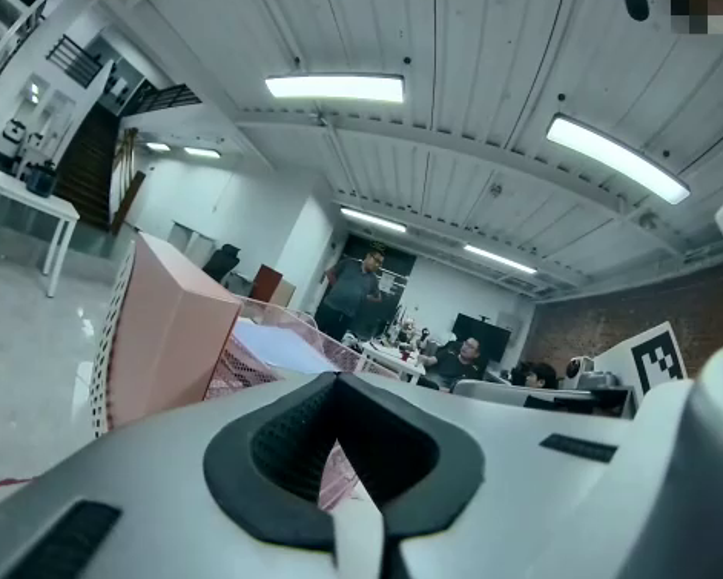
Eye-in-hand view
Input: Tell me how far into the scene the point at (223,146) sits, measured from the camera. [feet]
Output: 11.4 feet
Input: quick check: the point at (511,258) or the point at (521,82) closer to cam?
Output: the point at (521,82)
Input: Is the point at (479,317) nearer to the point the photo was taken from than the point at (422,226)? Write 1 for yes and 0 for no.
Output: 0
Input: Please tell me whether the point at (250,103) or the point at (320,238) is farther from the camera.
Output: the point at (320,238)
